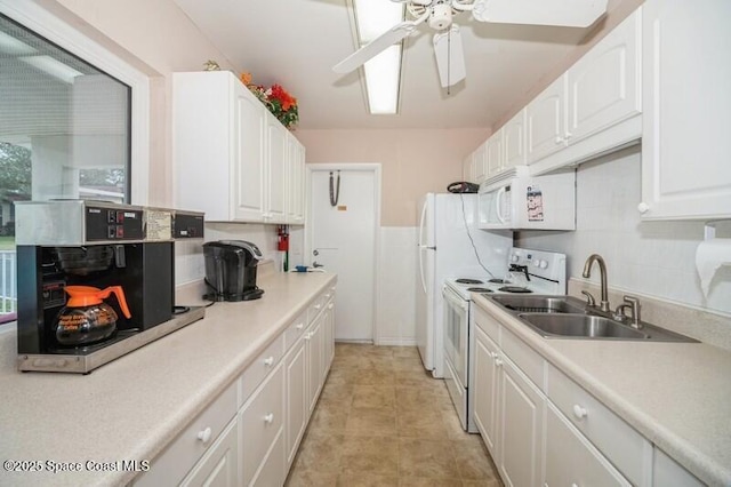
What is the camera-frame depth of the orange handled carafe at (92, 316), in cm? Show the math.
Edge pixels: (57, 316), (131, 316)
Physical size across the line of sight ~ 22.0 cm
Size in the image = 131 - 57 = 74 px
Focal length ~ 330 px
Depth = focal length * physical size / size in the image = 330 * 22.0 / 74 = 98.1 cm
